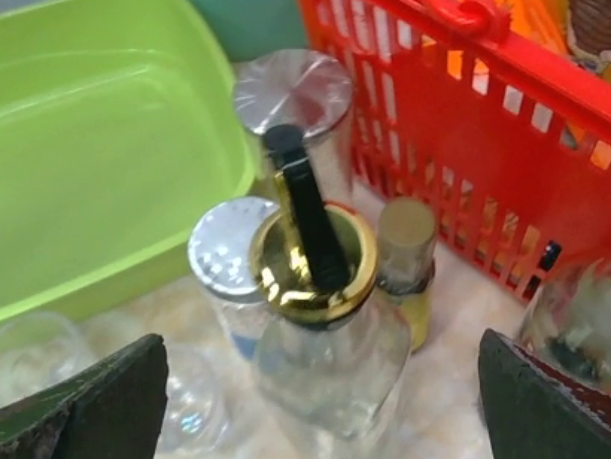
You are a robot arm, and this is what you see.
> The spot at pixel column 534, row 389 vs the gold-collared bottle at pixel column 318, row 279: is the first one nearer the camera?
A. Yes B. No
A.
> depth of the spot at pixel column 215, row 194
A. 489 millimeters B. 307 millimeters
A.
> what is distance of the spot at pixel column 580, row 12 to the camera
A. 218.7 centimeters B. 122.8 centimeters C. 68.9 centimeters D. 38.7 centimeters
D.
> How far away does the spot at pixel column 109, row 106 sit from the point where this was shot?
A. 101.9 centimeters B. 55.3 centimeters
B.
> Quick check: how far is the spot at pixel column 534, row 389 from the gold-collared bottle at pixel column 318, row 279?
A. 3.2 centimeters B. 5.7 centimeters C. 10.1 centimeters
B.
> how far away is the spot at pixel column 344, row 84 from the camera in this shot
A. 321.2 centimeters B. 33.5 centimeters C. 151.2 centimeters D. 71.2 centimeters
B.
